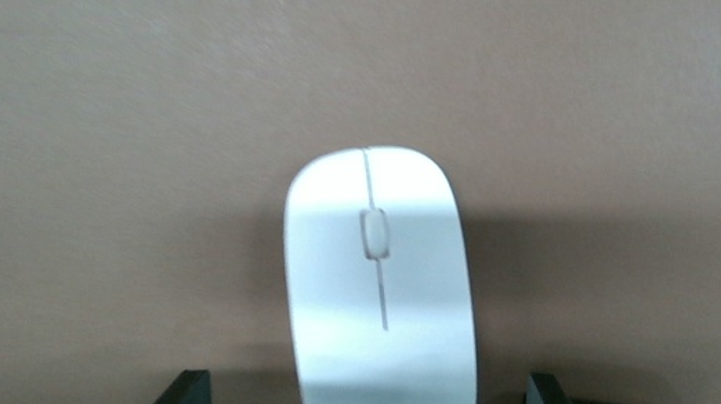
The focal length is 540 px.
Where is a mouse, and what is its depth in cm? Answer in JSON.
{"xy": [373, 235], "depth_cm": 16.9}
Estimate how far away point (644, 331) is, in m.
0.203
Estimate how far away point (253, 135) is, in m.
0.181
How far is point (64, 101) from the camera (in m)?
0.174
